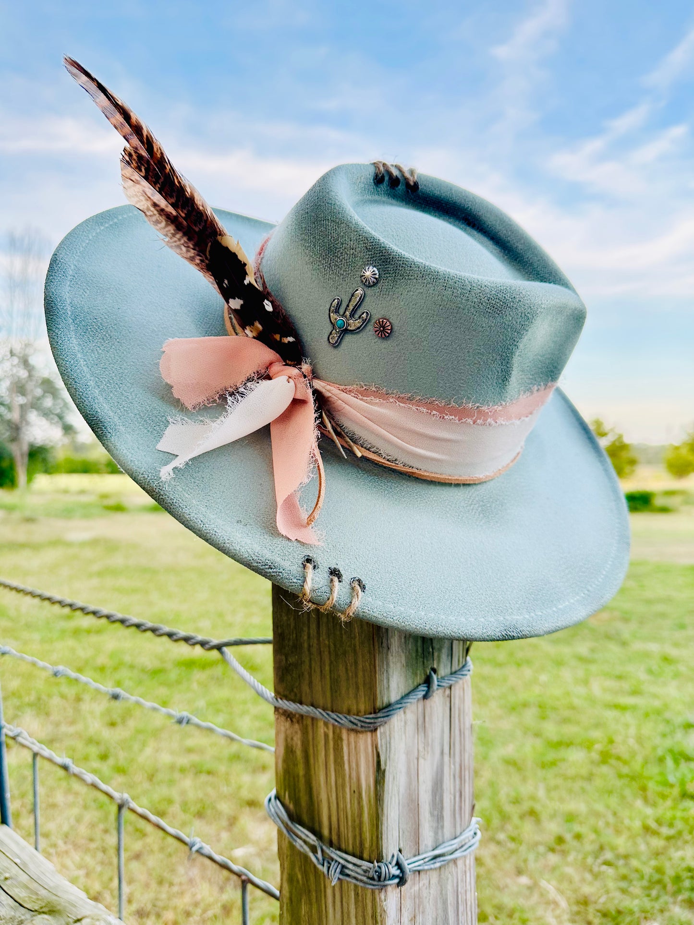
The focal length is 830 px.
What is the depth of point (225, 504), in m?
0.45
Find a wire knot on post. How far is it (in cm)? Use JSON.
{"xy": [363, 868], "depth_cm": 48.1}
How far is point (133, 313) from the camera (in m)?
0.53
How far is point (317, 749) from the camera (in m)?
0.51
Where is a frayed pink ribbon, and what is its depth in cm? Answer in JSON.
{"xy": [349, 409], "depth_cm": 48.8}
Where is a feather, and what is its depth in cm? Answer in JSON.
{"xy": [192, 227], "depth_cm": 45.6}
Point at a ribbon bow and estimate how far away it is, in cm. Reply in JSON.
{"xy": [247, 414], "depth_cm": 45.6}
